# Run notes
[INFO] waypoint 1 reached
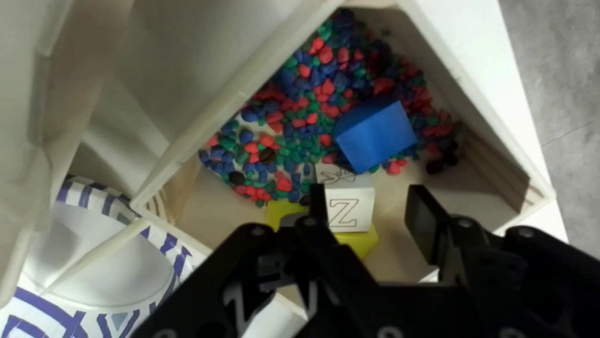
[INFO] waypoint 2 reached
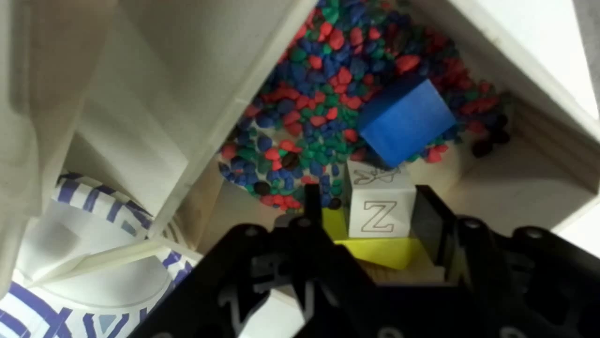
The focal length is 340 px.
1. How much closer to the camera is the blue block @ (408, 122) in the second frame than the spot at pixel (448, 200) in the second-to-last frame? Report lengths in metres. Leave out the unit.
0.04
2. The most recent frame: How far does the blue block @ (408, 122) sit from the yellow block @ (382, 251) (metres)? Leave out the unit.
0.06
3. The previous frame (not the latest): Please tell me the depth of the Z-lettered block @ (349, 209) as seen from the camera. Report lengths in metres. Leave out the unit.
0.18
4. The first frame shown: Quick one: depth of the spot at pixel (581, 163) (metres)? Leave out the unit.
1.16
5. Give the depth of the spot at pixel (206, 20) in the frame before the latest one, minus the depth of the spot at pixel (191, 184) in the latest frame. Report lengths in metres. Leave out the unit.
0.03
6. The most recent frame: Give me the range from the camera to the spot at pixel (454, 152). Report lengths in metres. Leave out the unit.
0.18
